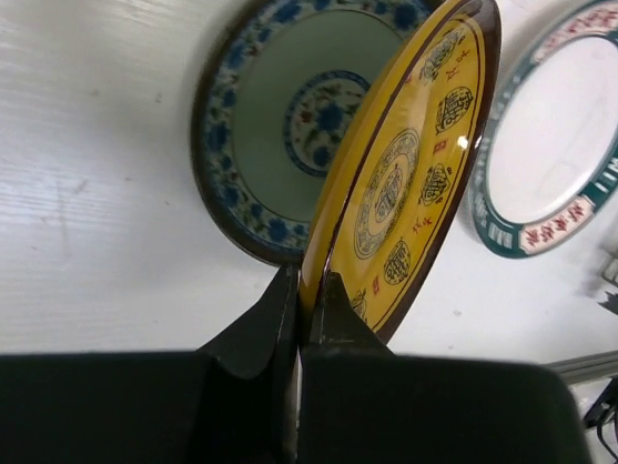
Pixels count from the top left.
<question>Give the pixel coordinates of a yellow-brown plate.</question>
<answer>(x=405, y=182)</answer>
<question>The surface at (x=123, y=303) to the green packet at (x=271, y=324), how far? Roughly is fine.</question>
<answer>I can't find the green packet in this picture.</answer>
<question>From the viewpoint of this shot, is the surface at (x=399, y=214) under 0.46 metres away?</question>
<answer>yes</answer>
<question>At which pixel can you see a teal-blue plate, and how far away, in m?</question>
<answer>(x=263, y=127), 0.20 metres</answer>
